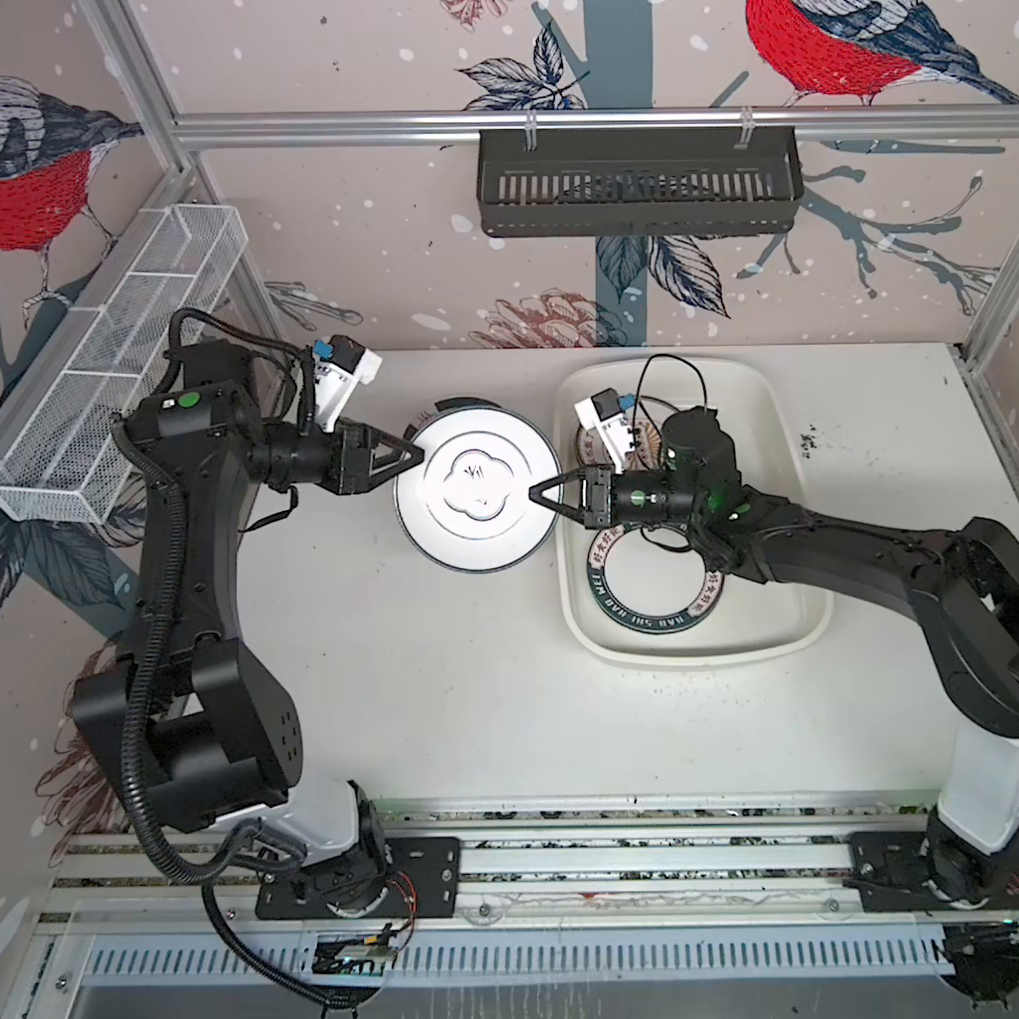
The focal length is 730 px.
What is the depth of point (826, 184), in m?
1.039
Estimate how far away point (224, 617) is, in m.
0.469
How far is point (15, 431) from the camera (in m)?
0.668
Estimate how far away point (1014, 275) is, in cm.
112.9
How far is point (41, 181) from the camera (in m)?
0.761
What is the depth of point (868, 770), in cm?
82.1
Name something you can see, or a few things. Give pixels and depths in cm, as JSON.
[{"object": "black hanging wire basket", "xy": [530, 187], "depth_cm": 95.5}, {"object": "horizontal aluminium frame bar", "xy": [195, 127], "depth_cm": 94.1}]
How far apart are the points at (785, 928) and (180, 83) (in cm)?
118.5
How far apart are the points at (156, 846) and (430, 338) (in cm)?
95.0
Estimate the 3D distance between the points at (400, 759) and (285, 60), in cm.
85.4
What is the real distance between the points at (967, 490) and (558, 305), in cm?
68.8
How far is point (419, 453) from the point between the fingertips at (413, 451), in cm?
2.1
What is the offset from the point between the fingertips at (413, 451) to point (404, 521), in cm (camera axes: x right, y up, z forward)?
-0.9, -7.4, -0.2
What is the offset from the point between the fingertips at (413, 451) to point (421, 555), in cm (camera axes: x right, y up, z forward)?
0.9, -11.0, -0.2
